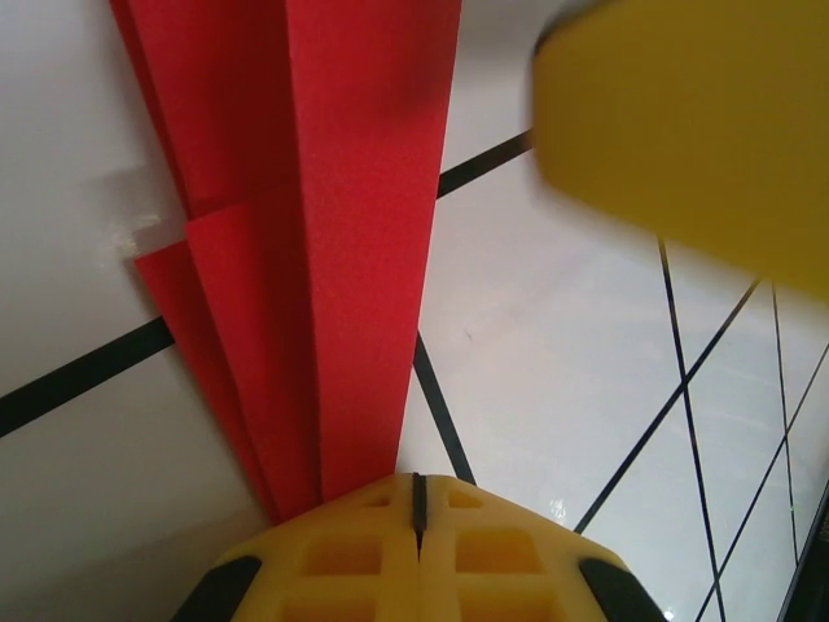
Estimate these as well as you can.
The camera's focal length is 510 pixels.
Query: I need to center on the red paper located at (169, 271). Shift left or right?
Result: left
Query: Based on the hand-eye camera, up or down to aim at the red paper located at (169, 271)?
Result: up
